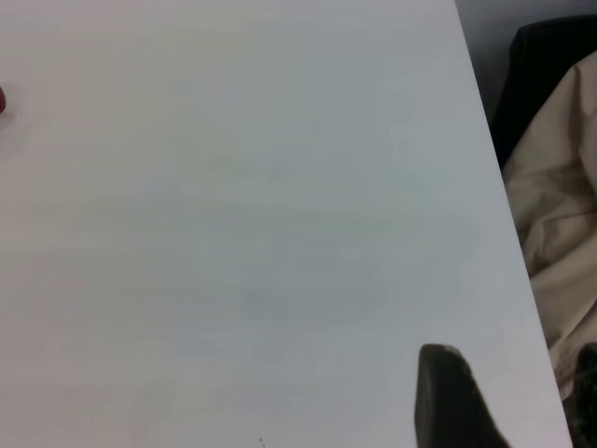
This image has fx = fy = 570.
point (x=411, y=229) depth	51.0 cm
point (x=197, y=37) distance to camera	61.1 cm
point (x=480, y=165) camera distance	55.3 cm
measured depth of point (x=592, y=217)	67.4 cm
